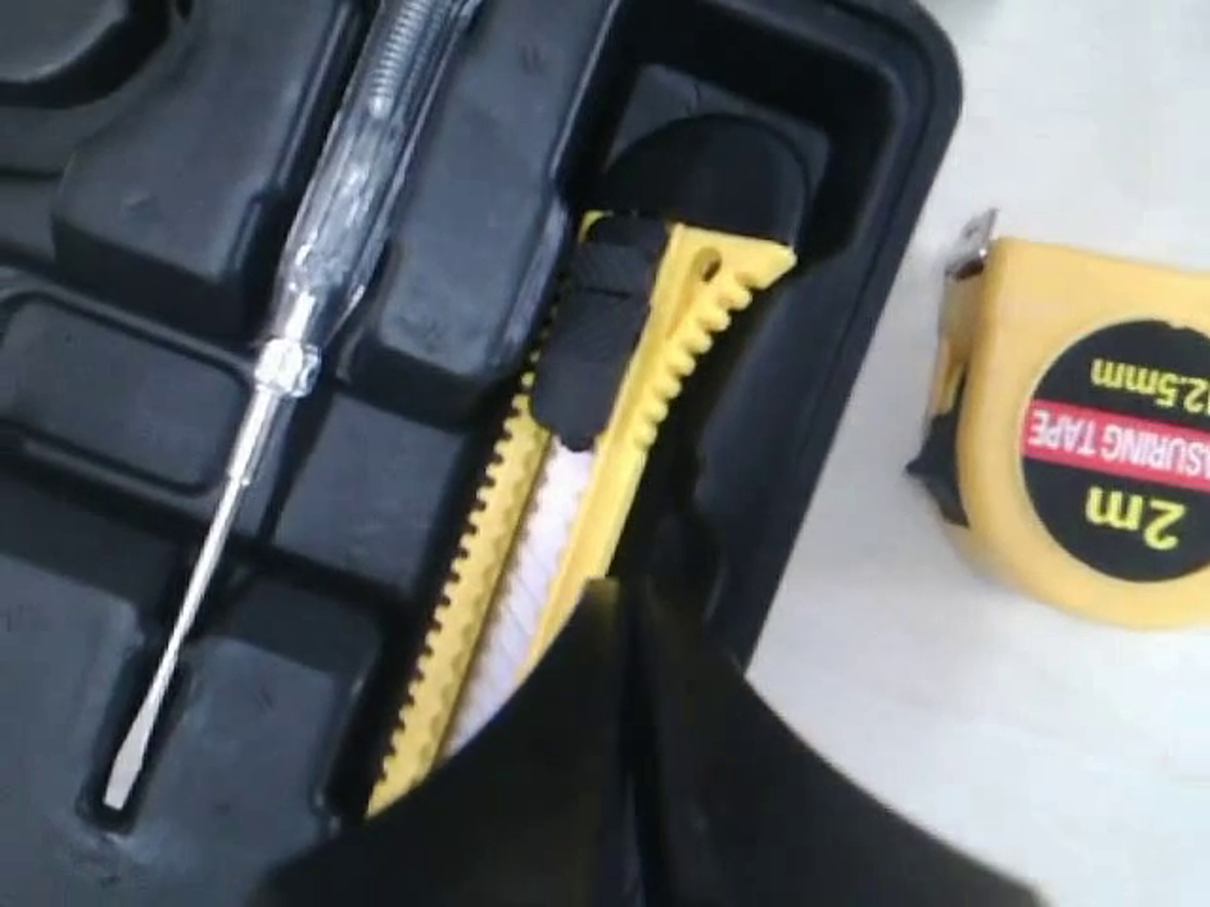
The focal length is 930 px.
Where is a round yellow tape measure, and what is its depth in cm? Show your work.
Position in the image: (1097, 454)
Edges: (1048, 601), (1115, 260)
Apparent size = √((1115 − 1048)² + (601 − 260)²) = 348 px
Real size ≈ 5.4 cm
Depth = focal length × real size ÷ apparent size = 930 × 5.4 ÷ 348 = 14.4 cm
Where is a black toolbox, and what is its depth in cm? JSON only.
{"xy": [863, 210], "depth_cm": 14.0}
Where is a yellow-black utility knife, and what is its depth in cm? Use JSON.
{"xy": [609, 388], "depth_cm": 14.4}
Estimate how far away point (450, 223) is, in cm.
14.1
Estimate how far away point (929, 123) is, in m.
0.138
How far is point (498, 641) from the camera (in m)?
0.145
